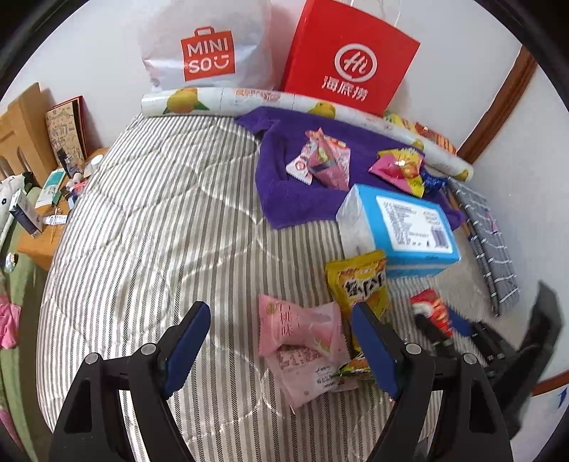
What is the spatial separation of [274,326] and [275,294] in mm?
44

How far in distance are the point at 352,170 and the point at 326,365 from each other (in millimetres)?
285

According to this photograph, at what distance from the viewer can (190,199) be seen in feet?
0.761

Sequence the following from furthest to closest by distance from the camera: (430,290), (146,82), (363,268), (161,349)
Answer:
(146,82) → (430,290) → (363,268) → (161,349)

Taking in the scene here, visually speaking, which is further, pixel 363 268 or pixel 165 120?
pixel 165 120

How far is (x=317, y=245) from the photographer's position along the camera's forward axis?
0.239 meters

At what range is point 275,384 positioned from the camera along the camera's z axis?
0.513 feet

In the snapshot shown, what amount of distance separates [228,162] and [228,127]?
102 millimetres

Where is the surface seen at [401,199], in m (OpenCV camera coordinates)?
(0.142, -0.055, 0.225)

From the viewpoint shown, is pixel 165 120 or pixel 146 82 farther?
pixel 146 82

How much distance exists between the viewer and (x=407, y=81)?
1.266 feet

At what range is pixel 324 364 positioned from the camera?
15.3cm

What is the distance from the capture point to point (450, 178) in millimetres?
390

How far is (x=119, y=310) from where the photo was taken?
0.501 ft

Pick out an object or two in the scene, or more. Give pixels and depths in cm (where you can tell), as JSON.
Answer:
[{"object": "MINISO bag", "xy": [206, 46]}, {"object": "purple towel", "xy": [295, 191], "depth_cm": 22.0}, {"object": "cluttered wooden side table", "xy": [44, 210]}, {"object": "fruit-print roll", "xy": [249, 103], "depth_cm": 30.9}, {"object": "yellow packet", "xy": [359, 280], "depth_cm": 17.7}, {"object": "red paper bag", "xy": [349, 60]}]

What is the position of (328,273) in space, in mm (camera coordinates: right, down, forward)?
(47, 27, 213)

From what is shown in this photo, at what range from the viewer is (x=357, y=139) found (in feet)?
1.214

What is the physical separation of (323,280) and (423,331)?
12.0cm
